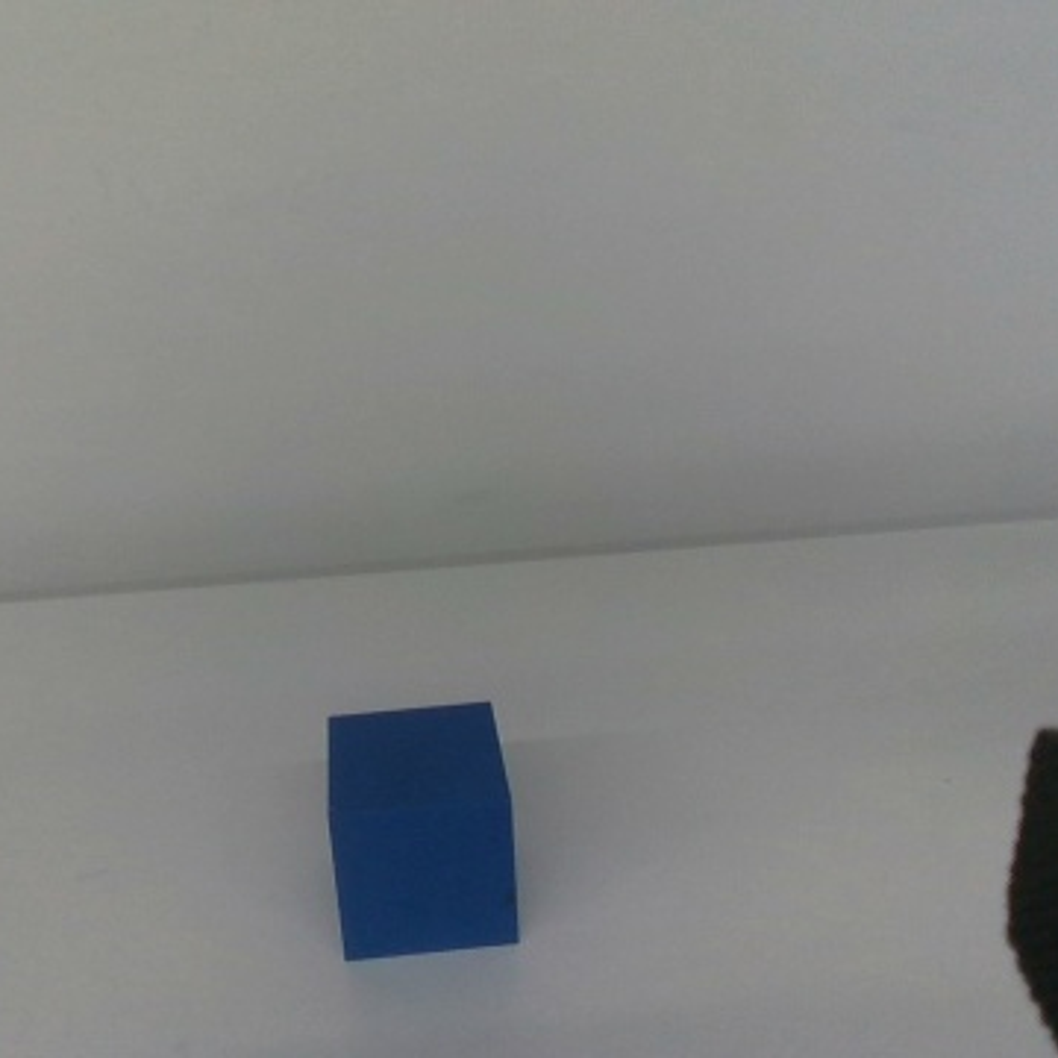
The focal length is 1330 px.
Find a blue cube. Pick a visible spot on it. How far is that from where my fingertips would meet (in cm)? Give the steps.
Where the fingertips would meet: at (481, 876), depth ≈ 11.9 cm
Blue cube: at (421, 827), depth ≈ 35.4 cm
Forward = object depth − fingertip depth = 35.4 − 11.9 = 23.5 cm
Right of the fingertips ≈ -0.8 cm
Down from the fingertips ≈ 4.8 cm
Total distance = √(forward² + right² + down²) = √(23.5² + (-0.8)² + 4.8²) = 24.0 cm
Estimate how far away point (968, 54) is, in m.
0.558
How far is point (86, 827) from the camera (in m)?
0.436
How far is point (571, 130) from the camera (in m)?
0.558
